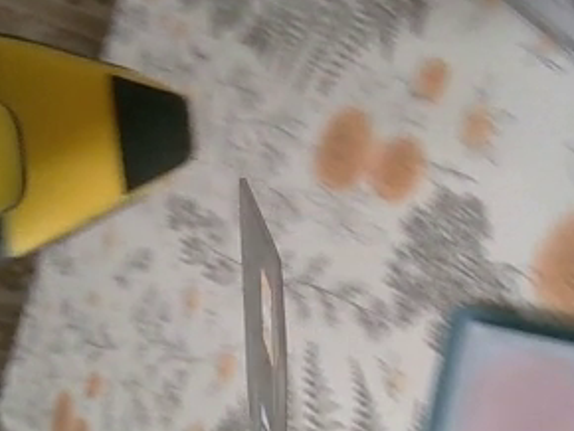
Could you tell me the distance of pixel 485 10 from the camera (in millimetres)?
316

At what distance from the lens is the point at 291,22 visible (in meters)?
0.431

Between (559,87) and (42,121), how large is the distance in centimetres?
18.5

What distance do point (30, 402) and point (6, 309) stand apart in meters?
0.138

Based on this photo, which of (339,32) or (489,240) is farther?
(339,32)

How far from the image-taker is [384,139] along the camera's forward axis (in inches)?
13.68

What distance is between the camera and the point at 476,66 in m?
0.313

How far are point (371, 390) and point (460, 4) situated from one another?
0.165m

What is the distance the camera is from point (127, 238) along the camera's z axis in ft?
1.772

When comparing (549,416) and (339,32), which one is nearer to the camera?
(549,416)

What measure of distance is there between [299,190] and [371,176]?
52 millimetres

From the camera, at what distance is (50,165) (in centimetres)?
18.3

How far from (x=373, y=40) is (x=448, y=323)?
0.483 ft

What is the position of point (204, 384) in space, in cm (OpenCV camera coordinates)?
(-4.5, 9.3, 42.0)

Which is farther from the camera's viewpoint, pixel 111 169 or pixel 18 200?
pixel 111 169

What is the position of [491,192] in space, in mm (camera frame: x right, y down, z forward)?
(77, -8, 292)

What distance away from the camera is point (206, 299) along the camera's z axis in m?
0.437

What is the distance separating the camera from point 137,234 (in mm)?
530

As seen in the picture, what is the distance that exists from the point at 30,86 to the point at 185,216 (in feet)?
0.998

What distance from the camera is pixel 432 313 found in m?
0.301

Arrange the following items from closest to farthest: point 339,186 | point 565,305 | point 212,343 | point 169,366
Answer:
point 565,305
point 339,186
point 212,343
point 169,366

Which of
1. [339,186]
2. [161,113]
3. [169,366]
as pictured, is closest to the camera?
[161,113]

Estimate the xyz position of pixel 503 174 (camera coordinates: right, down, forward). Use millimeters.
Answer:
(80, -15, 289)
